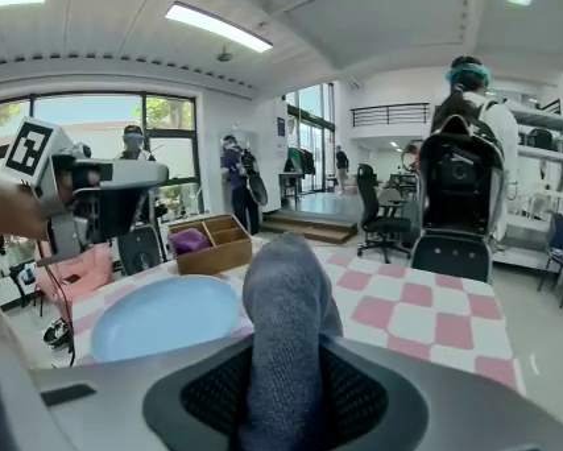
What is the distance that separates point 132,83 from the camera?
217.3 centimetres

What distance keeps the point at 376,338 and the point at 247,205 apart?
284.5 centimetres

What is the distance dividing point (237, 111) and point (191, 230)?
12.953ft

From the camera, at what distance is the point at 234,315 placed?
29.5 cm

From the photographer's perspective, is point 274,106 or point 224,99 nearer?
point 224,99

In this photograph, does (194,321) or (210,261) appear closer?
(194,321)

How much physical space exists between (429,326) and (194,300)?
0.422m

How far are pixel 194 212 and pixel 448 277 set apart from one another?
3.829 m

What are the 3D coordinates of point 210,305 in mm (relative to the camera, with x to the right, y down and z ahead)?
(-135, 148, 345)

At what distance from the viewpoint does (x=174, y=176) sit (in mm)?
3234

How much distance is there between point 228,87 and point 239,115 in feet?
1.857

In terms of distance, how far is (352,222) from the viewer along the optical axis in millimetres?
3211

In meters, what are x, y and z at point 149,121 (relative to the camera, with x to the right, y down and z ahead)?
(-2.137, -1.694, 2.732)

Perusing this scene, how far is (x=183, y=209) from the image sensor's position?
11.255ft

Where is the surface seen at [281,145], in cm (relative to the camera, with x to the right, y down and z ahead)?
(-0.9, -193.9, 466.9)

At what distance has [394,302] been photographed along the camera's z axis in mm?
318

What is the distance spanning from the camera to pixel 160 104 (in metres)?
2.800

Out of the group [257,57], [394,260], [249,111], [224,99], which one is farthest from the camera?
[249,111]

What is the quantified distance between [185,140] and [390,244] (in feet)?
12.221

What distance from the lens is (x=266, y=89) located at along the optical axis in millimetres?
3567

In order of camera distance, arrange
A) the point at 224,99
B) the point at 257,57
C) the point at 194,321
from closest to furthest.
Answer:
the point at 194,321 → the point at 257,57 → the point at 224,99

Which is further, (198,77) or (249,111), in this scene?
(249,111)

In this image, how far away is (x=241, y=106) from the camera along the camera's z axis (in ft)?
12.049
